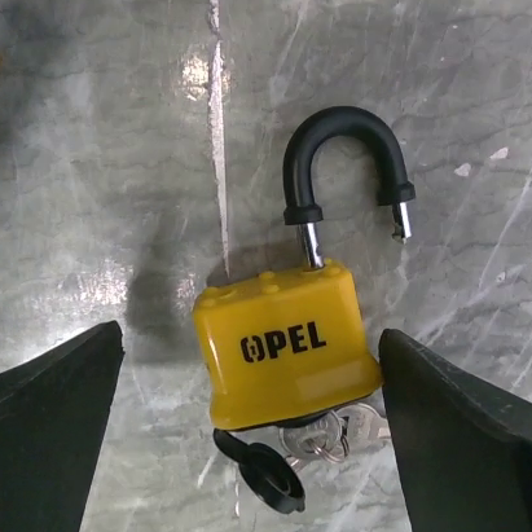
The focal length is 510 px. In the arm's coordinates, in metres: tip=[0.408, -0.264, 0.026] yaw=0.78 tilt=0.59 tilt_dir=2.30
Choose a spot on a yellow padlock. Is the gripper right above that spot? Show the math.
Yellow padlock: pixel (281, 337)
Where the gripper would land: (250, 336)
Offset right in the picture: about 0.009 m
Offset up in the picture: about 0.006 m
Picture right, in the arm's axes = (cos(yaw), sin(yaw)) = (cos(0.78), sin(0.78)) = (0.711, 0.703)
Picture up, in the arm's axes = (-sin(yaw), cos(yaw)) = (-0.703, 0.711)
Move = offset right * picture right + offset up * picture up = 0.009 * (0.711, 0.703) + 0.006 * (-0.703, 0.711) = (0.002, 0.011) m
Goal = tip + move = (0.408, -0.264) + (0.002, 0.011) = (0.410, -0.253) m
Length of the move = sqrt(0.002^2 + 0.011^2) = 0.011 m
Lined up (within 0.02 m)? 0.011 < 0.02, so yes
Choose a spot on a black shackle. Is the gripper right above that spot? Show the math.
Black shackle: pixel (354, 123)
Where the gripper would land: (250, 336)
Offset right in the picture: about 0.028 m
Offset up in the picture: about 0.060 m
Picture right, in the arm's axes = (cos(yaw), sin(yaw)) = (cos(0.78), sin(0.78)) = (0.711, 0.703)
Picture up, in the arm's axes = (-sin(yaw), cos(yaw)) = (-0.703, 0.711)
Move = offset right * picture right + offset up * picture up = 0.028 * (0.711, 0.703) + 0.060 * (-0.703, 0.711) = (-0.022, 0.062) m
Goal = tip + move = (0.408, -0.264) + (-0.022, 0.062) = (0.386, -0.202) m
Length of the move = sqrt((-0.022)^2 + 0.062^2) = 0.066 m
Lined up (within 0.02 m)? 0.066 >= 0.02, so no
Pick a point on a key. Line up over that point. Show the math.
Key: pixel (365, 422)
Where the gripper would land: (250, 336)
Offset right in the picture: about 0.039 m
Offset up in the picture: about -0.036 m
Picture right, in the arm's axes = (cos(yaw), sin(yaw)) = (cos(0.78), sin(0.78)) = (0.711, 0.703)
Picture up, in the arm's axes = (-sin(yaw), cos(yaw)) = (-0.703, 0.711)
Move = offset right * picture right + offset up * picture up = 0.039 * (0.711, 0.703) + (-0.036) * (-0.703, 0.711) = (0.053, 0.002) m
Goal = tip + move = (0.408, -0.264) + (0.053, 0.002) = (0.461, -0.262) m
Length of the move = sqrt(0.053^2 + 0.002^2) = 0.053 m
Lined up to begin with (within 0.02 m)? 0.053 >= 0.02, so no
